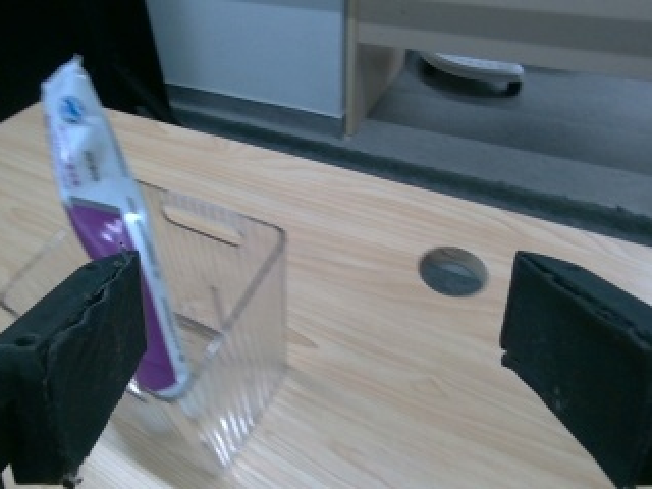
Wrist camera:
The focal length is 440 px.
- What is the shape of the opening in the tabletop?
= The opening in the tabletop is round.
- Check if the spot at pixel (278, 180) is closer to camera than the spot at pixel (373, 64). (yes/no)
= yes
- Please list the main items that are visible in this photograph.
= Clear plastic container, white and purple package, wooden table, dark gripper fingers
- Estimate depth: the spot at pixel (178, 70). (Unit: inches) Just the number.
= 61.7
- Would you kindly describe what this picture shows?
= Two dark gripper fingers are positioned above a light wood-grain surface, where a white and purple package stands upright in a transparent container at the left.
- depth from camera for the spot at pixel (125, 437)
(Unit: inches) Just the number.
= 9.8
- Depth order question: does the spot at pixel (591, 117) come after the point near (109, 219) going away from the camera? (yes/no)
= yes
